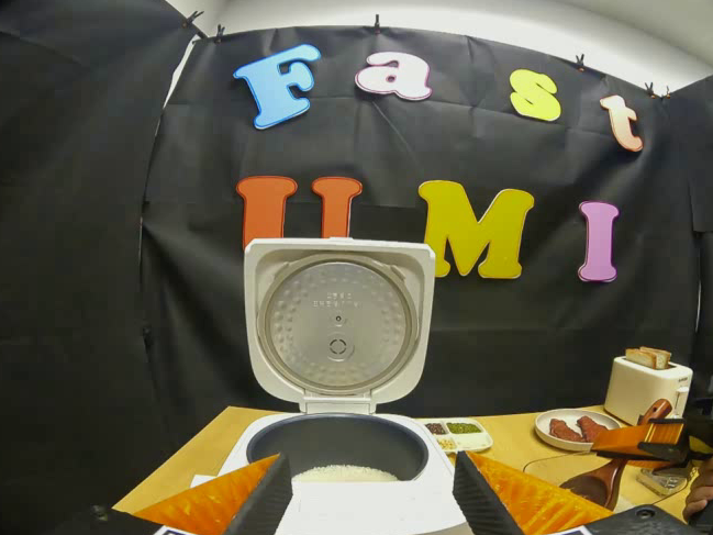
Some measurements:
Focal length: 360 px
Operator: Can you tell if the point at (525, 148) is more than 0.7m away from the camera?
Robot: yes
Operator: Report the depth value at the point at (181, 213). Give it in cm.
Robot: 82.6cm, roughly.
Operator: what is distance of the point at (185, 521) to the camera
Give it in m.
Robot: I'd say 0.069m.
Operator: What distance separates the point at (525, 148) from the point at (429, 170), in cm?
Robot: About 30.5cm apart.
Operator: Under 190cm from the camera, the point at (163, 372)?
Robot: yes
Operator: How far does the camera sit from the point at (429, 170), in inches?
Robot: About 34.0in from the camera.
